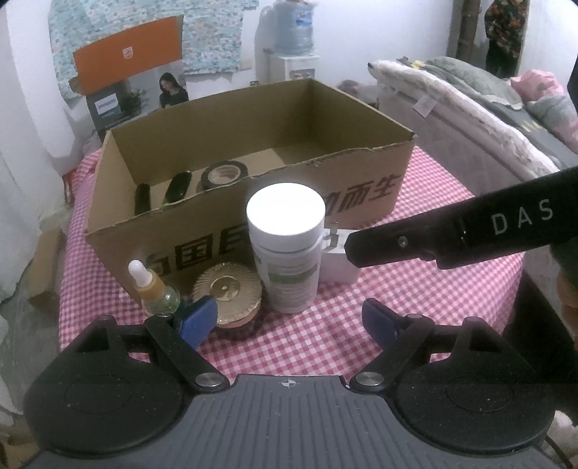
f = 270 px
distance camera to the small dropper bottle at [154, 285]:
17 centimetres.
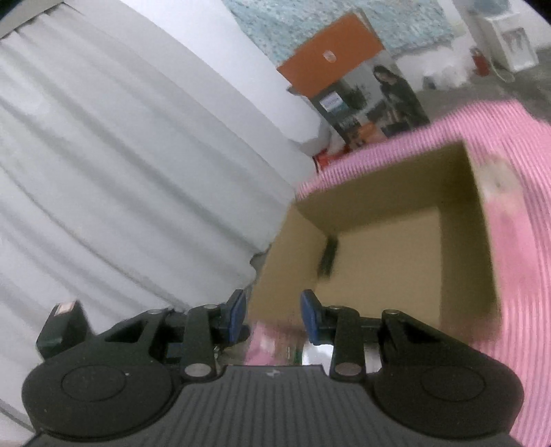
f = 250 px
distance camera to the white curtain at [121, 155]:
105 centimetres.
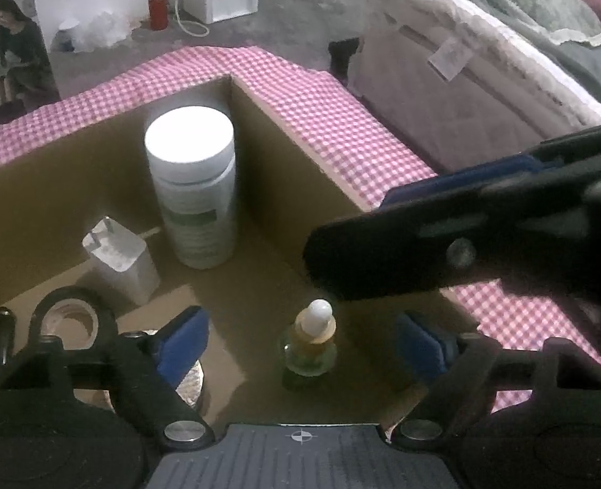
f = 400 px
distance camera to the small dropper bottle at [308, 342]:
18 centimetres.
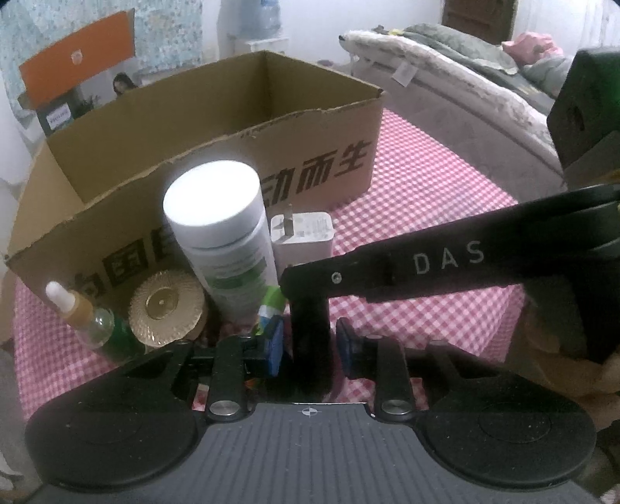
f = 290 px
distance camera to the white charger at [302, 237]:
20 centimetres.
